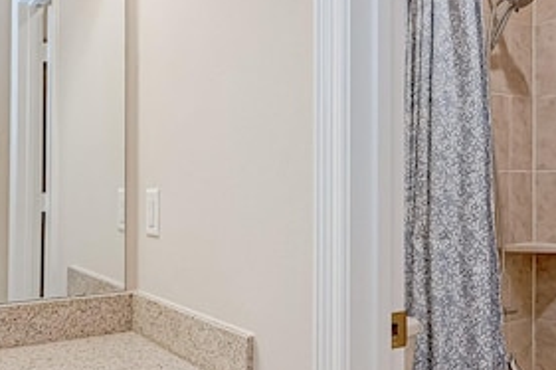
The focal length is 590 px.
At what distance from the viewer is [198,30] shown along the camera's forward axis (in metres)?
1.28

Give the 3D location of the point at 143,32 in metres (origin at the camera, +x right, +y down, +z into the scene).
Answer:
(-0.36, -0.40, 1.51)

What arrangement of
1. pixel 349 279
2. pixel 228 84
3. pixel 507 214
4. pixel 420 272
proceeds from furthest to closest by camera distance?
pixel 507 214 → pixel 420 272 → pixel 228 84 → pixel 349 279

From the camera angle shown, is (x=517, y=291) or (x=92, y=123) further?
(x=517, y=291)

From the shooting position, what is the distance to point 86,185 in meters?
1.51

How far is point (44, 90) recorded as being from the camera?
148 cm

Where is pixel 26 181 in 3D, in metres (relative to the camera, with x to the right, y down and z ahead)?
(-0.65, -0.01, 1.46)

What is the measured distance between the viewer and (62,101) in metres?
1.50

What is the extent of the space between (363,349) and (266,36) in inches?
22.5

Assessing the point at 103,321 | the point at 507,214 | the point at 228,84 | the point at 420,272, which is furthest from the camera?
the point at 507,214

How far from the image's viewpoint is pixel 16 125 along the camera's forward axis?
144cm

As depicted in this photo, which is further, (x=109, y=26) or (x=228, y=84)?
(x=109, y=26)

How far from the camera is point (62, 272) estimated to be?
1.45 meters

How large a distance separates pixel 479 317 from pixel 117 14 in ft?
4.21

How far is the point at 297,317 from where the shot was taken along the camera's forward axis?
1010mm

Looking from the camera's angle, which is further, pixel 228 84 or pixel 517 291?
pixel 517 291

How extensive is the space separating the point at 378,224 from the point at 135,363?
25.4 inches

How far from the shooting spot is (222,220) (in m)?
1.19

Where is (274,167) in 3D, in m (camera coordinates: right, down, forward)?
(-0.01, -0.03, 1.06)

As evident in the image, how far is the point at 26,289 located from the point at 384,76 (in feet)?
3.25

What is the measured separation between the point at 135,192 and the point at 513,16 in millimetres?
1703

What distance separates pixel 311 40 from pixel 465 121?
2.88ft

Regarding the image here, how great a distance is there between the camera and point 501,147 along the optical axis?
7.74 feet
